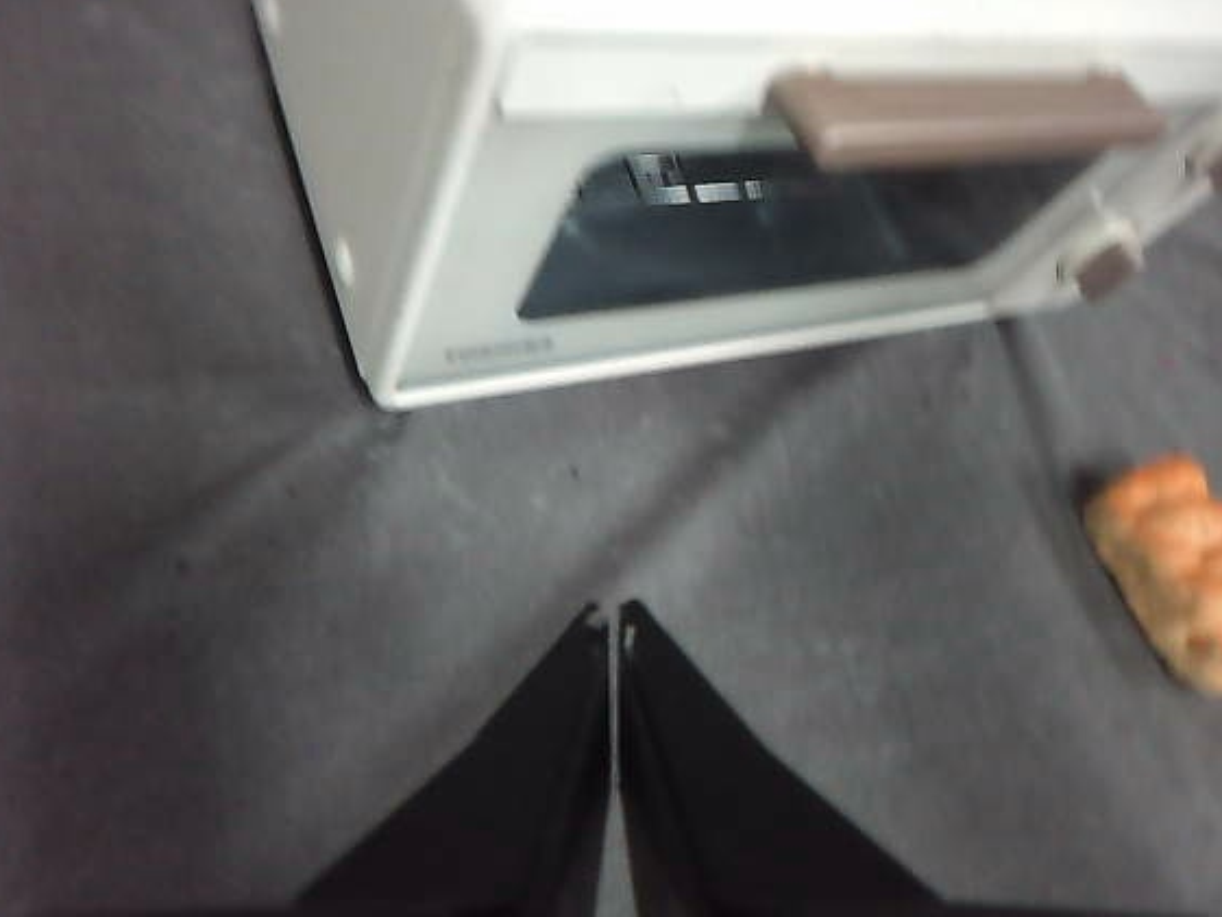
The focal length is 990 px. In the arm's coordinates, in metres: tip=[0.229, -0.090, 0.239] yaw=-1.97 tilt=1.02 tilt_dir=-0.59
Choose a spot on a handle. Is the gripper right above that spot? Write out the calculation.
Handle: pixel (857, 123)
Where the gripper would land: (405, 891)
Offset right in the image ≈ 0.069 m
Offset up in the image ≈ 0.145 m
Image right, in the arm's axes = (cos(yaw), sin(yaw)) = (cos(-1.97), sin(-1.97)) = (-0.389, -0.921)
Image up, in the arm's axes = (-sin(yaw), cos(yaw)) = (0.921, -0.389)
Move = offset right · image right + offset up · image up = 0.069 · (-0.389, -0.921) + 0.145 · (0.921, -0.389) = (0.107, -0.120) m
Target = tip + move = (0.229, -0.090) + (0.107, -0.120) = (0.336, -0.210) m
Length of the move = √(0.107² + (-0.120)²) = 0.161 m
Lined up (within 0.02 m)? 0.161 ≥ 0.02, so no
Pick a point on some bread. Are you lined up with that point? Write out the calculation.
Bread: pixel (1220, 624)
Where the gripper would land: (405, 891)
Offset right in the image ≈ 0.322 m
Offset up in the image ≈ 0.111 m
Image right, in the arm's axes = (cos(yaw), sin(yaw)) = (cos(-1.97), sin(-1.97)) = (-0.389, -0.921)
Image up, in the arm's axes = (-sin(yaw), cos(yaw)) = (0.921, -0.389)
Move = offset right · image right + offset up · image up = 0.322 · (-0.389, -0.921) + 0.111 · (0.921, -0.389) = (-0.023, -0.340) m
Target = tip + move = (0.229, -0.090) + (-0.023, -0.340) = (0.206, -0.430) m
Length of the move = √((-0.023)² + (-0.340)²) = 0.341 m
Lined up (within 0.02 m)? 0.341 ≥ 0.02, so no
